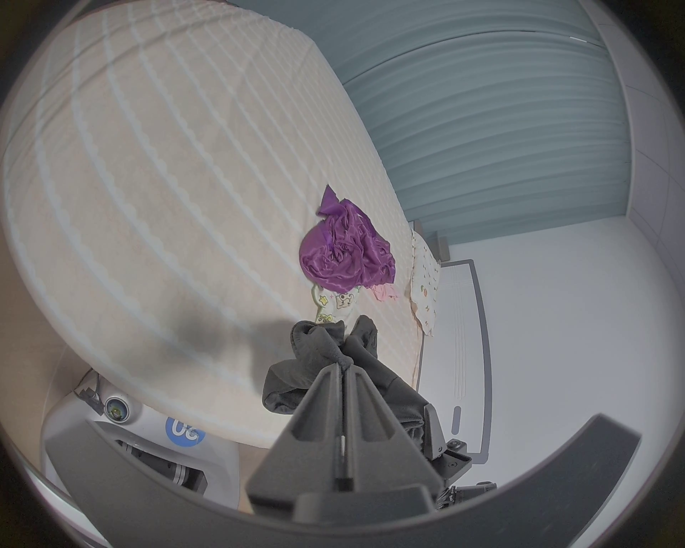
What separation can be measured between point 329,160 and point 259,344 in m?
0.574

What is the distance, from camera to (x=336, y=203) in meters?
0.445

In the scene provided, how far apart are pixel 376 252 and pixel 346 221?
0.112m

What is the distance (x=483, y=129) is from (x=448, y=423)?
1922mm

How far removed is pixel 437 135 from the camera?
109.9cm

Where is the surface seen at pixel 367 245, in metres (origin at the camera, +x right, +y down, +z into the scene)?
(0.067, -0.075, 0.480)

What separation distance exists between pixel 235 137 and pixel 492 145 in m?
1.670

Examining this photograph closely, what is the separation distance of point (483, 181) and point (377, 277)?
4.840 feet

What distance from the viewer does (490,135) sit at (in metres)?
0.926

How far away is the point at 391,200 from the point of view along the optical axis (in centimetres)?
111.0

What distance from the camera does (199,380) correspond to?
0.194m

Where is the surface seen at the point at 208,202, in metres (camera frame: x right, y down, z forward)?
(-0.208, -0.112, 0.242)

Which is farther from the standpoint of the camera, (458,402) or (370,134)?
(370,134)

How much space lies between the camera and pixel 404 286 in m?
1.002

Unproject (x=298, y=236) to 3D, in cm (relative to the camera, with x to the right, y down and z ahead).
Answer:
(-9.6, -8.3, 39.9)

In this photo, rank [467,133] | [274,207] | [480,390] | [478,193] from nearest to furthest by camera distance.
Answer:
[274,207] → [480,390] → [467,133] → [478,193]

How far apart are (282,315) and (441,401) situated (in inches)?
41.37

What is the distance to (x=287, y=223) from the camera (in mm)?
377

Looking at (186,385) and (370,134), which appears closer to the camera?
(186,385)

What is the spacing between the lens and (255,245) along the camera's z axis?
12.18 inches

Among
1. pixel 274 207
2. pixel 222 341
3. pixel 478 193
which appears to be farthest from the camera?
pixel 478 193

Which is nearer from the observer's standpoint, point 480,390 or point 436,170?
point 480,390

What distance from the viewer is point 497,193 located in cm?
121.1
